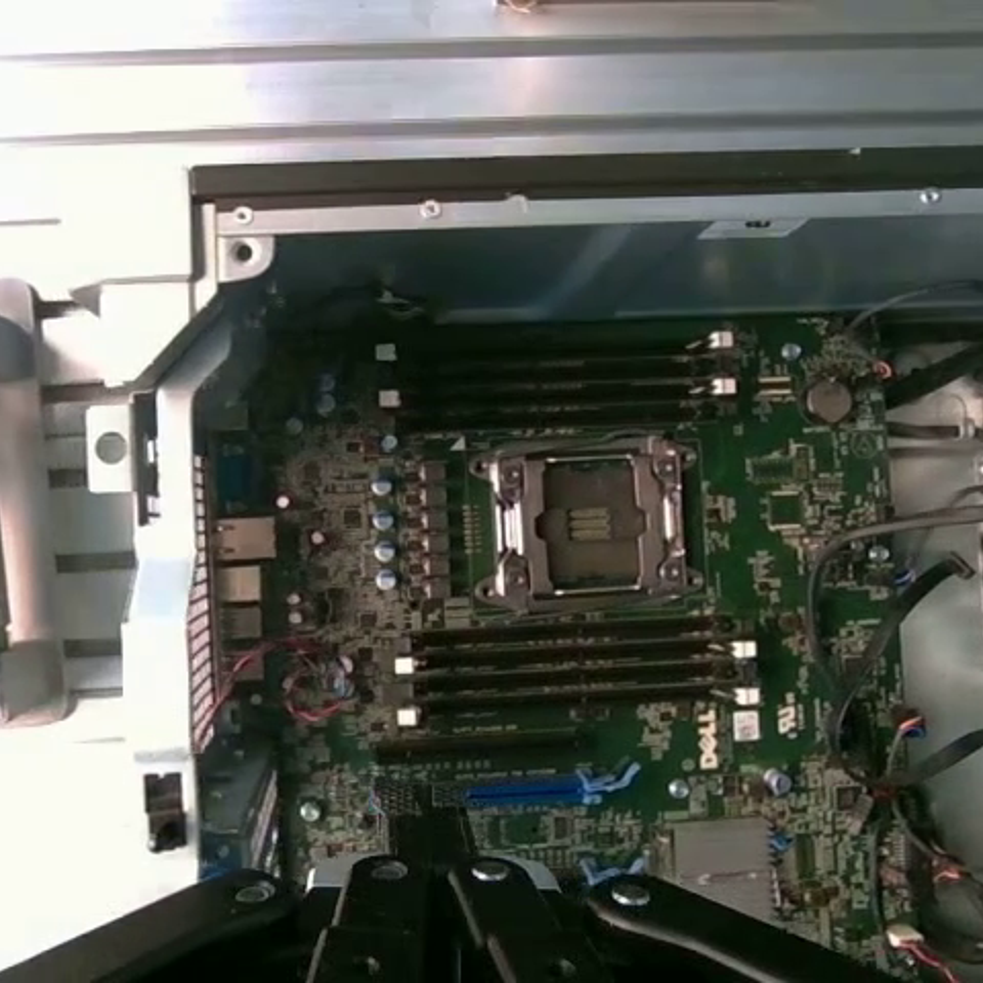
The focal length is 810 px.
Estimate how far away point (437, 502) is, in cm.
35.5
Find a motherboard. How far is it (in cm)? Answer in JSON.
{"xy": [515, 551], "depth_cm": 35.6}
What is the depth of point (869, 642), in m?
0.347
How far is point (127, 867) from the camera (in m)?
0.367
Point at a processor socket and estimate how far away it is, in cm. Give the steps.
Position in the image: (586, 513)
Opposite edges: (498, 530), (680, 518)
Apparent size = sqrt((680 - 498)^2 + (530 - 518)^2) = 182 px
Physical size: about 8.2 cm
Depth = focal length * physical size / apparent size = 810 * 8.2 / 182 = 36.5 cm
